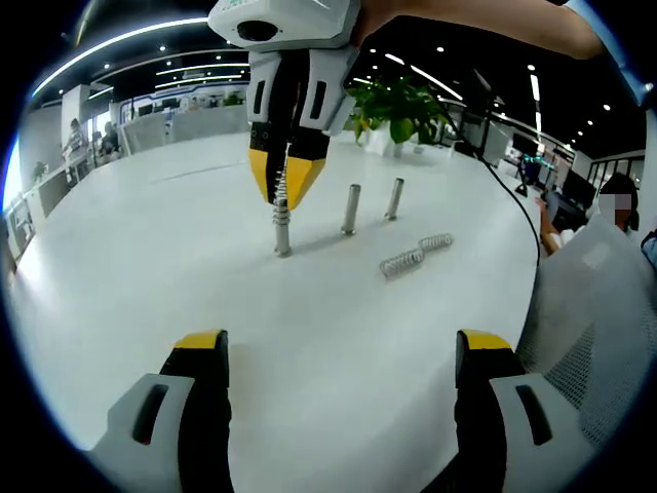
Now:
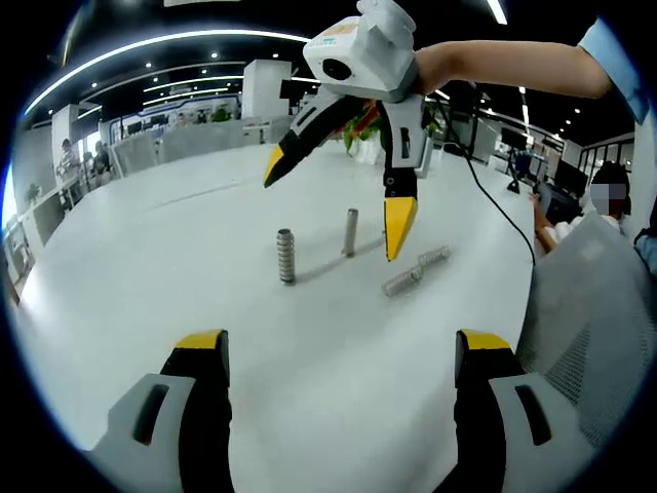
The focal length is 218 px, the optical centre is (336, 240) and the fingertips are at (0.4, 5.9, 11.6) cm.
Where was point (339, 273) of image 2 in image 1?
[337, 250]
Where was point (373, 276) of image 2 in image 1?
[371, 255]
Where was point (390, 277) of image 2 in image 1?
[389, 257]
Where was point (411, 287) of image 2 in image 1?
[410, 269]
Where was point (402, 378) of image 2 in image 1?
[398, 363]
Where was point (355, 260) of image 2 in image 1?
[355, 238]
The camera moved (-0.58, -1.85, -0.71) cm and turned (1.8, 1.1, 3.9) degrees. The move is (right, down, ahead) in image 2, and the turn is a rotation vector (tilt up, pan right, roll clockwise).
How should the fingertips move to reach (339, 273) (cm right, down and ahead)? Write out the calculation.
Same point in image 1: (337, 250)
Lens distortion: small
Corrected for the turn = (337, 250) rotated by (-1.8, -1.1, -3.9) degrees = (334, 257)
Parallax in y = 257 - 273 = -16 px
Pixels from centre = 257 - 240 = 17 px
Depth = (focal length · move down - pixels from centre · move ahead) / parallax = (218 · (-1.85) - 17 · (-0.71)) / (-16) = (-403.3 - (-12.07)) / (-16) = -391.23 / (-16) = 24.5 cm
Right of the camera = (x - centre x) · depth / focal length = (339 - 336) · 24.5 / 218 = 0.3 cm
Down from the camera = (y - centre y) · depth / focal length = (273 - 240) · 24.5 / 218 = 3.7 cm
Offset = (right, down, depth) - fingertips = (0.3, 3.7, 24.5) - (0.4, 5.9, 11.6) = (-0.1, -2.2, 12.9) cm
Would the fingertips close on that exact spot? no
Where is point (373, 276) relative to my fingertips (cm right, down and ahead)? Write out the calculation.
Same point in image 1: (371, 255)
Lens distortion: small
Corrected for the turn = (371, 255) rotated by (-1.8, -1.1, -3.9) degrees = (368, 260)
Parallax in y = 260 - 276 = -16 px
Pixels from centre = 260 - 240 = 20 px
Depth = (focal length · move down - pixels from centre · move ahead) / parallax = (218 · (-1.85) - 20 · (-0.71)) / (-16) = (-403.3 - (-14.2)) / (-16) = -389.1 / (-16) = 24.3 cm
Right of the camera ≈ 4.1 cm
Down from the camera ≈ 4.2 cm
Offset = (right, down, depth) - fingertips = (4.1, 4.2, 24.3) - (0.4, 5.9, 11.6) = (3.7, -1.7, 12.7) cm
Would the fingertips close on that exact spot? no
